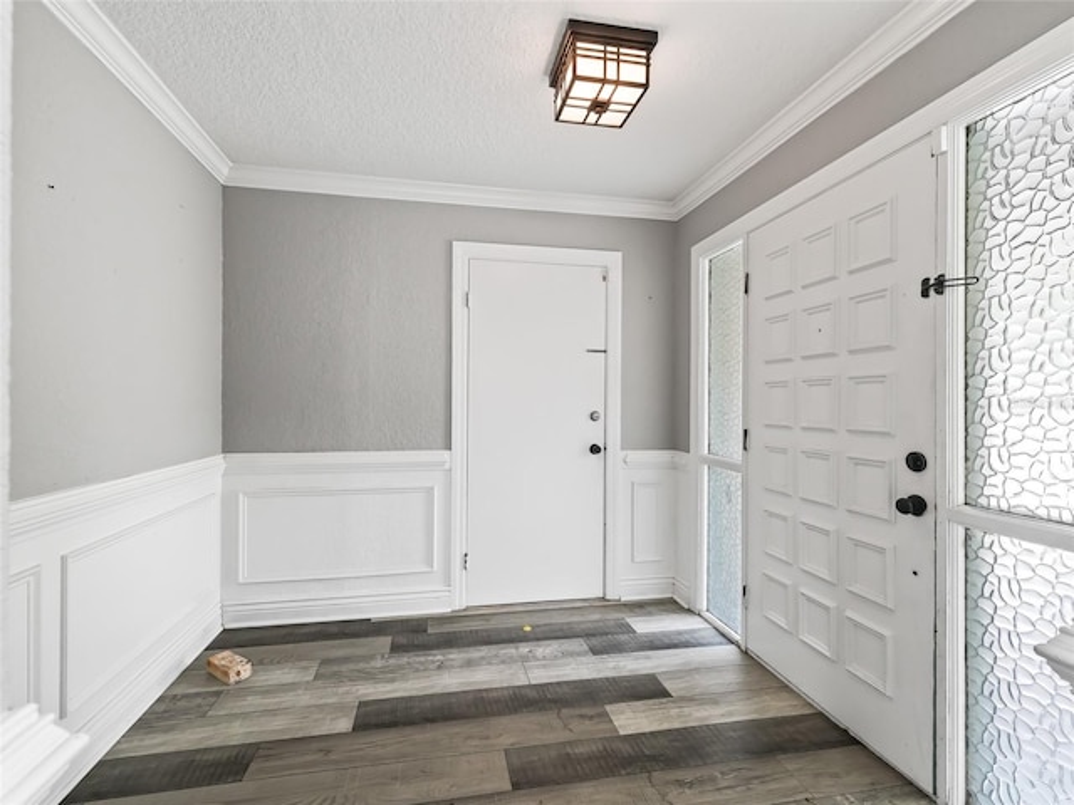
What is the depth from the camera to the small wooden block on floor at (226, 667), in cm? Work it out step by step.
Edges: (206, 667), (253, 667)
Physical size parallel to the image plane ≈ 20.4 cm
Size in pixels = 253 - 206 = 47 px
Focal length ≈ 550 px
Distance = focal length * physical size / size in pixels = 550 * 20.4 / 47 = 238.7 cm
